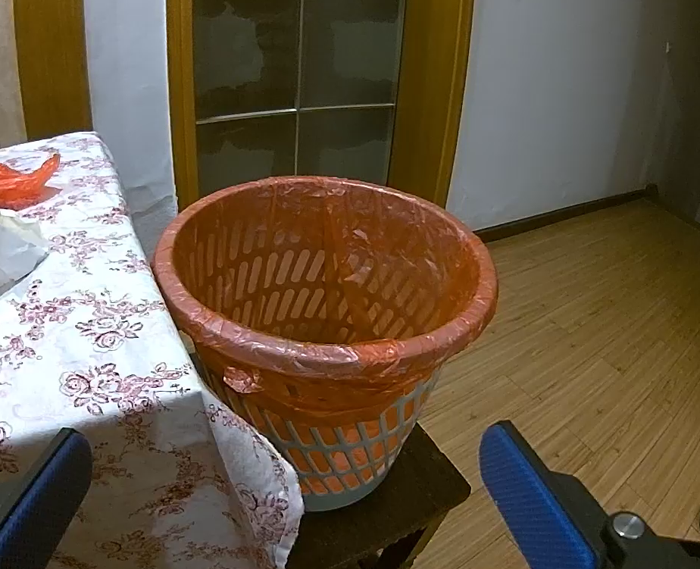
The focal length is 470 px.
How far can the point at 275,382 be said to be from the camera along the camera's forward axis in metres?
0.28

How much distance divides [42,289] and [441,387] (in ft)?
3.82

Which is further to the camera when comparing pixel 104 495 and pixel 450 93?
pixel 450 93

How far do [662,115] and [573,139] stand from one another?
1.43 metres

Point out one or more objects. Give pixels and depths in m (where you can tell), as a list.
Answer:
- dark stool [379, 523]: 0.458 m
- orange-lined trash basket [326, 319]: 0.546 m
- glass-paned door [296, 1]

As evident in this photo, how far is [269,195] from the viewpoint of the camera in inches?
18.40

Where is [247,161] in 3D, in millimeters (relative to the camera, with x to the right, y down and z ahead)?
(-343, -421, 1532)

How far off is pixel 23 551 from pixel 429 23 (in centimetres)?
175.1

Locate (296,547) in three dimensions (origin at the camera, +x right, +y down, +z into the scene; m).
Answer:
(-0.047, 0.267, 0.420)

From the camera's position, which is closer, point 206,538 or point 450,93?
point 206,538

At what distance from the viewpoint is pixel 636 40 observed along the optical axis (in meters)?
2.11

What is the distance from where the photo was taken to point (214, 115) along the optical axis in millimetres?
1378

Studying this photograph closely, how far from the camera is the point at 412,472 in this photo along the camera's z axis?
1.666 feet

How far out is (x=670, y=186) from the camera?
3.22m

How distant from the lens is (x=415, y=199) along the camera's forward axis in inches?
18.13

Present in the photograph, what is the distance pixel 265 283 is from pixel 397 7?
1488mm

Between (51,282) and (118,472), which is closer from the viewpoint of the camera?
(118,472)

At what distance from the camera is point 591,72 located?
6.460 feet
